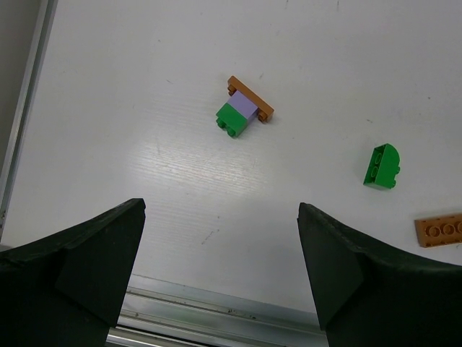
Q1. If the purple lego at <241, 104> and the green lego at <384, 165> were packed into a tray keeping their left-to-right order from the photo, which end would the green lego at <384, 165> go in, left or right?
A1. Right.

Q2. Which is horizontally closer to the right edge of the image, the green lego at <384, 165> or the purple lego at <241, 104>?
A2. The green lego.

